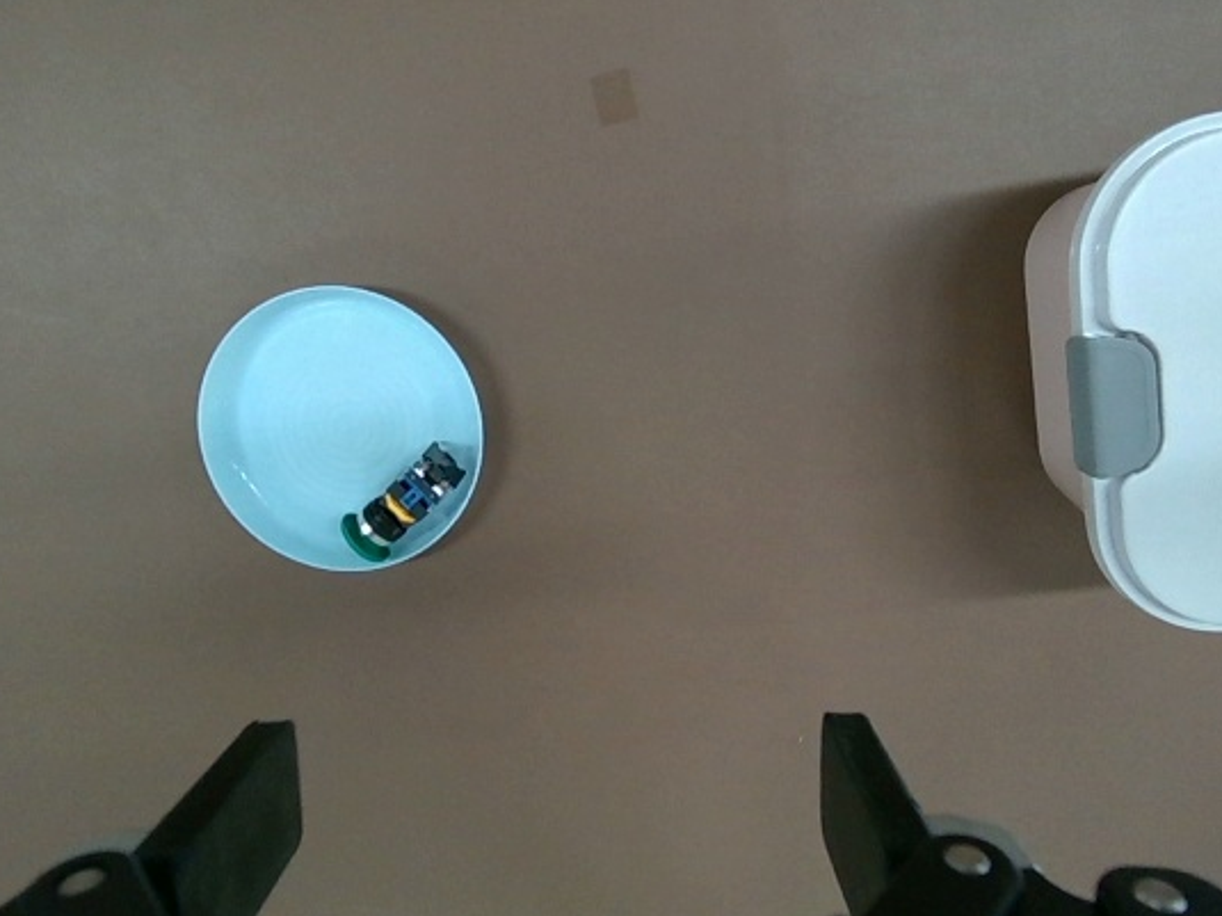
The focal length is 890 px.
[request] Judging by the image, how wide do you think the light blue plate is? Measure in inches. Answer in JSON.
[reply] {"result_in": 7.4}
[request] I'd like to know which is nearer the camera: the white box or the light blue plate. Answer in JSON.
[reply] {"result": "white box"}
